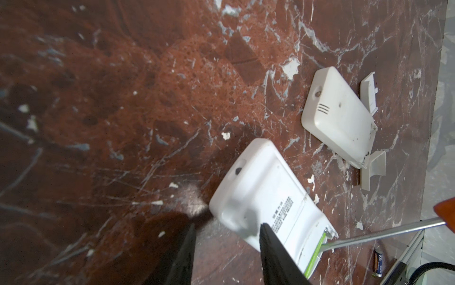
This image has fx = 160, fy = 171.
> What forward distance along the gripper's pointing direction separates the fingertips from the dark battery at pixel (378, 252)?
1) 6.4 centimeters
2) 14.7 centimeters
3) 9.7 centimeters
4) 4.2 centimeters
3)
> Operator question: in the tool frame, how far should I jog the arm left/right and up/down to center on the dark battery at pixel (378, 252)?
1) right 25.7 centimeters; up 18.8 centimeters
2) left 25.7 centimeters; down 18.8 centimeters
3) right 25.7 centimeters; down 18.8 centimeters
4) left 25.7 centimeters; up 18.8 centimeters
3)
